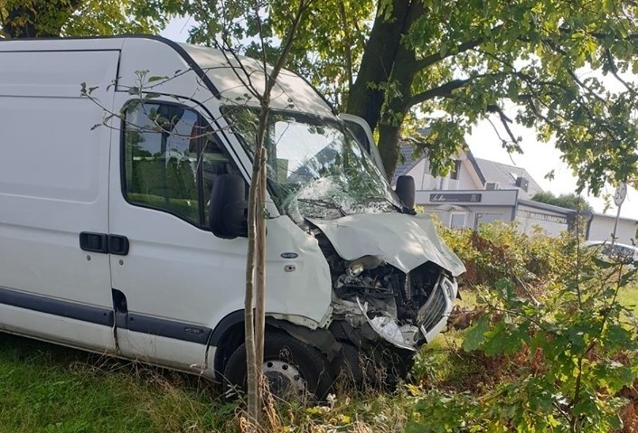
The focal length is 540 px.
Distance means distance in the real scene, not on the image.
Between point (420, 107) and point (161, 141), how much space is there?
759 centimetres

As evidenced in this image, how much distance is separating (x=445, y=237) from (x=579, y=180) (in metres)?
4.71

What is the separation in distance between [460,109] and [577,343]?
4.68 m

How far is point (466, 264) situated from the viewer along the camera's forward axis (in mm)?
10195

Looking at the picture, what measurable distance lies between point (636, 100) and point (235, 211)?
587cm

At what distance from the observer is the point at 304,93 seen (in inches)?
196

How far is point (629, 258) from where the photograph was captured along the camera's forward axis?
104 inches

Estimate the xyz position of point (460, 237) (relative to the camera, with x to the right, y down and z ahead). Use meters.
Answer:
(3.27, 0.48, 12.39)

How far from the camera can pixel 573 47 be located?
575cm

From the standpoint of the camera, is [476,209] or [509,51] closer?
[509,51]

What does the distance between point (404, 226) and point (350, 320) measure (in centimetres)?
96

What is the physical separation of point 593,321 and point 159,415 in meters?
2.81

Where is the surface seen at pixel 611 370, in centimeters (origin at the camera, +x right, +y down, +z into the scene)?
(140, 74, 257)

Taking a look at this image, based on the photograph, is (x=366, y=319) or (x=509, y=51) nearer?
(x=366, y=319)

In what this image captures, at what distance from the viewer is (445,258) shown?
4719 millimetres

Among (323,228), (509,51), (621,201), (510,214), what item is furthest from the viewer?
(510,214)

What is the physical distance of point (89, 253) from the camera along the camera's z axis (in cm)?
427

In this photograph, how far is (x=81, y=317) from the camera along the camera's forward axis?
172 inches

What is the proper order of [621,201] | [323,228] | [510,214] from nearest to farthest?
[323,228]
[621,201]
[510,214]

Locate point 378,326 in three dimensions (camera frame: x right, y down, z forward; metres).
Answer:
(0.42, 0.78, 3.82)

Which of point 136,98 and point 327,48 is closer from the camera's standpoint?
point 136,98

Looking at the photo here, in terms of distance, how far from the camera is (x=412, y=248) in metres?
4.11

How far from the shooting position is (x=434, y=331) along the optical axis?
4.24 metres
